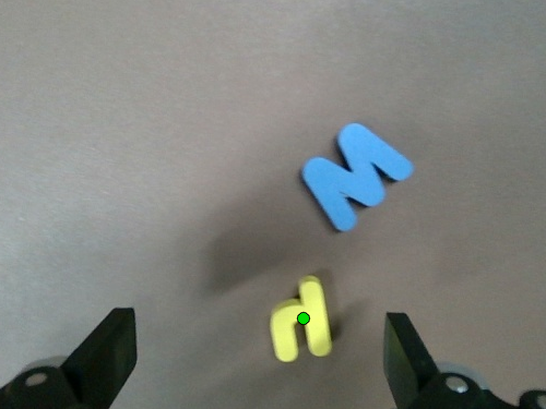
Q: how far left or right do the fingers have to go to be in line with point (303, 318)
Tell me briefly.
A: Looks like 0.7 inches right.
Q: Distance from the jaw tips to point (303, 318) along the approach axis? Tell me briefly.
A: Looks like 0.4 inches.
